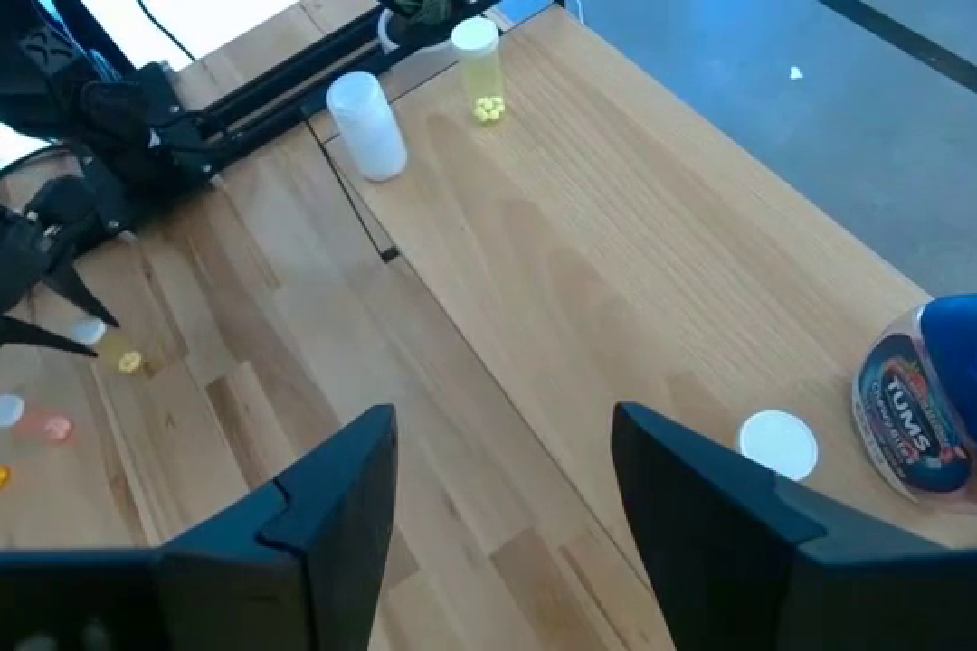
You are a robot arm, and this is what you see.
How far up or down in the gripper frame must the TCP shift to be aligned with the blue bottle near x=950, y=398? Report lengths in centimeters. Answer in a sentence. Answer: It's 3.7 cm down.
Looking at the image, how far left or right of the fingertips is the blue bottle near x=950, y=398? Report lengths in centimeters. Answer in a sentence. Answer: It's 15.7 cm right.
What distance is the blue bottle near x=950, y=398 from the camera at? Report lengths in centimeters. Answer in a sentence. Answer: I'd estimate 19.8 cm.
